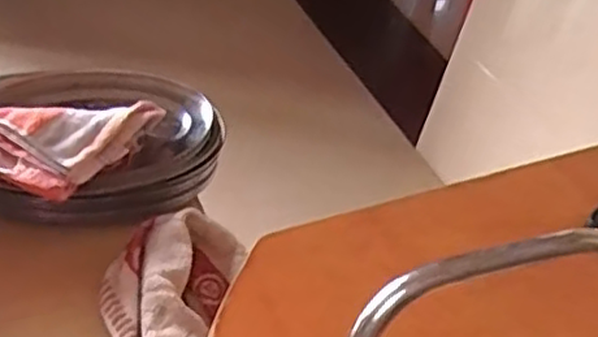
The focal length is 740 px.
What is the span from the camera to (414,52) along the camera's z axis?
211.8cm

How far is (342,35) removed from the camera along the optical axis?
2.118 meters

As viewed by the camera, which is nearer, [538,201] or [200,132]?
[538,201]

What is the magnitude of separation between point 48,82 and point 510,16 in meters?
0.850

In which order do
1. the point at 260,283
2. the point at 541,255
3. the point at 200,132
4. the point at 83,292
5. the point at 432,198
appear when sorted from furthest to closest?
the point at 200,132 → the point at 83,292 → the point at 432,198 → the point at 260,283 → the point at 541,255

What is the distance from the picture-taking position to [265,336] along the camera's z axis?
1.634ft

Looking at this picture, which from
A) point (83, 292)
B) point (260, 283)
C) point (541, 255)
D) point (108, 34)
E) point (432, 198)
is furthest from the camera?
point (108, 34)

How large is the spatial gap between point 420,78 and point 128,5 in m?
0.820

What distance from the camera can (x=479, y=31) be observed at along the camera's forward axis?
1424 millimetres

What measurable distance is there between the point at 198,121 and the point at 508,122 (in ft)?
2.442

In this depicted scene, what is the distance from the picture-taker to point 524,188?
0.627 metres

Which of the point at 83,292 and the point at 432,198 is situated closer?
the point at 432,198

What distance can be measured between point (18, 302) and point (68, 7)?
51.47 inches

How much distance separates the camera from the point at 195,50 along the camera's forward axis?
1.895 m

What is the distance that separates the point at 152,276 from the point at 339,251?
24.3cm

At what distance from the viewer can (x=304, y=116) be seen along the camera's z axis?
1.879 meters

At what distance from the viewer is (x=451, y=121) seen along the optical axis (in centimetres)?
152.6

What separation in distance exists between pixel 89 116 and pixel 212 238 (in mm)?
184

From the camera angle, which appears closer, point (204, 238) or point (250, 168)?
point (204, 238)

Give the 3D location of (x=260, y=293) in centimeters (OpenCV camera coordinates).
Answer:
(-2.7, 8.7, 51.1)

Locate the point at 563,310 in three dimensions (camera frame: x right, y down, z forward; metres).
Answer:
(0.187, 0.102, 0.546)

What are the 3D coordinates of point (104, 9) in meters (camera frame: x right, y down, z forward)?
(-0.497, -0.404, 1.899)

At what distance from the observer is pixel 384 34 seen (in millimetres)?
2113
